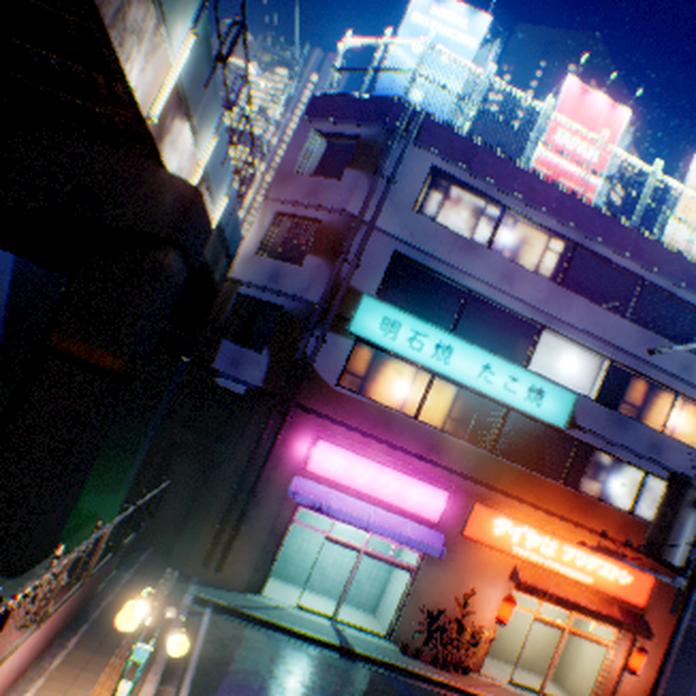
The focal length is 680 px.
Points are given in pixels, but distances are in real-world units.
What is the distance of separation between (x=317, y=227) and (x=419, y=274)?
145 inches

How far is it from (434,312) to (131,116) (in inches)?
445

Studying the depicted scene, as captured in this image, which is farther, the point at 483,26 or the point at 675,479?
the point at 483,26

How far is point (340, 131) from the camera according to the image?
75.7 feet

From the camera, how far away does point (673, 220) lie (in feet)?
81.4

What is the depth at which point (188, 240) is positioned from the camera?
673 inches

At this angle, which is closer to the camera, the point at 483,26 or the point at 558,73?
the point at 483,26

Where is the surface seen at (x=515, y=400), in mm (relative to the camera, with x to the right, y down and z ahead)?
(5496, 1714, 21570)

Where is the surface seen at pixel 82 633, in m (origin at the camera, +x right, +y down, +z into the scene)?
(-5.02, 5.51, 13.49)

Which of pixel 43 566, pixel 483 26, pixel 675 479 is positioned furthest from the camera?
pixel 483 26

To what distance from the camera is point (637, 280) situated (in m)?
23.0

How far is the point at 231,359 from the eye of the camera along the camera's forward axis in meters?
22.2

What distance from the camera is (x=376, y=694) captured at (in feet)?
54.0

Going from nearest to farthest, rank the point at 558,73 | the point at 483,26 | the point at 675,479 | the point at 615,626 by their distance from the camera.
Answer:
the point at 675,479 → the point at 615,626 → the point at 483,26 → the point at 558,73

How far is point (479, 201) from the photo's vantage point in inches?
895

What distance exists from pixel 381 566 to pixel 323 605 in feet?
8.88

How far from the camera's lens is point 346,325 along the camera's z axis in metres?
21.3

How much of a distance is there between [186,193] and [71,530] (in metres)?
37.5

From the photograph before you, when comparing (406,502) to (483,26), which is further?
(483,26)

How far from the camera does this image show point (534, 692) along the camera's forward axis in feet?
69.9

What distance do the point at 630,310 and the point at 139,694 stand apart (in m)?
18.5

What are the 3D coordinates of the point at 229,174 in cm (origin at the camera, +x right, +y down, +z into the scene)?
(-356, -540, 2287)

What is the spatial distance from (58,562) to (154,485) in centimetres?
1286
